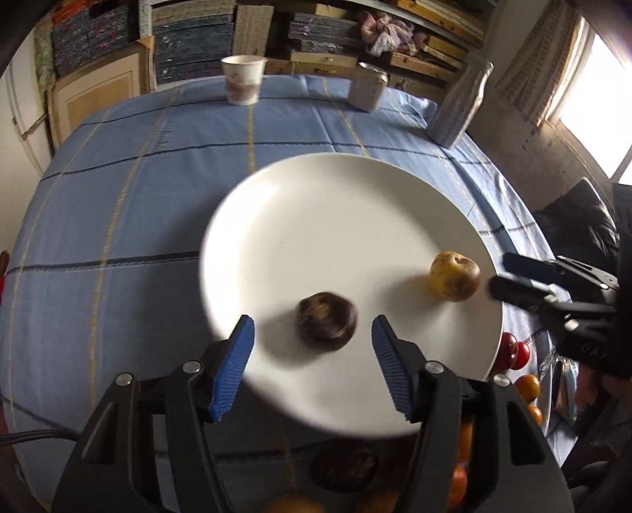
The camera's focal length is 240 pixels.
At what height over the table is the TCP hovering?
Roughly 2 inches.

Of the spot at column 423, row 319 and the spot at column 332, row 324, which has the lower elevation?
The spot at column 423, row 319.

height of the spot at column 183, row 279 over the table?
Roughly 0 inches.

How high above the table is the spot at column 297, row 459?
Roughly 0 inches.

